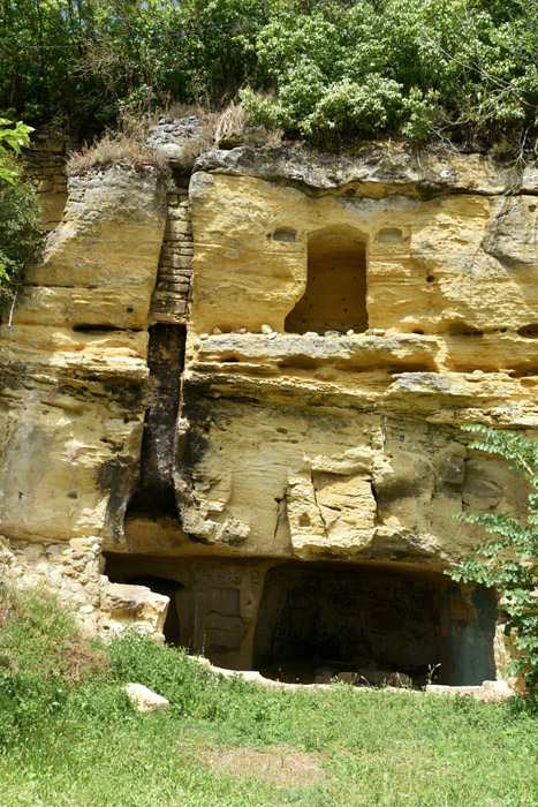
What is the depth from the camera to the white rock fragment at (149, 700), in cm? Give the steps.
Edge pixels: (125, 685), (166, 709)
Actual size parallel to the image plane ≈ 37.5 cm
Size in the image = √((166 - 125)² + (709 - 685)²) = 48 px
Focal length ≈ 700 px
Depth = focal length · actual size / size in the image = 700 · 37.5 / 48 = 546.9 cm
